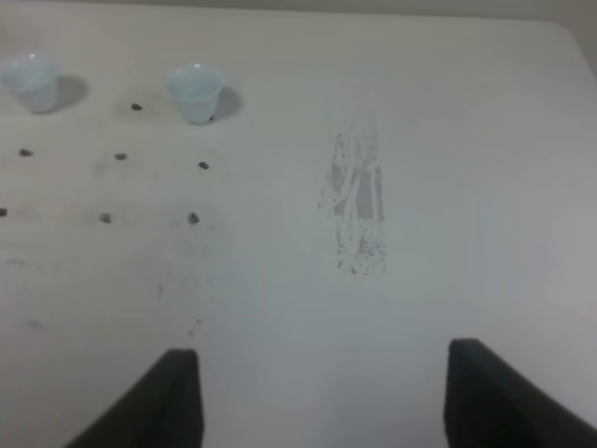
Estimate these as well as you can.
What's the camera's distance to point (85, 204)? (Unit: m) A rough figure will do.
About 0.48 m
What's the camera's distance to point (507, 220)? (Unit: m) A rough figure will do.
About 0.48 m
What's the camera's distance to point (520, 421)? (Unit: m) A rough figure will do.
About 0.08 m
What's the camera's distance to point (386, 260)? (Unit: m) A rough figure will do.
About 0.45 m
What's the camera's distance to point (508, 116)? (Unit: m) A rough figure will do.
About 0.57 m
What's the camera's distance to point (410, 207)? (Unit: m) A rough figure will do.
About 0.49 m
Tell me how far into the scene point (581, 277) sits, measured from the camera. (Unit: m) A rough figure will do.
About 0.45 m
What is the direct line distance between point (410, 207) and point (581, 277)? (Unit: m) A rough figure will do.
About 0.14 m
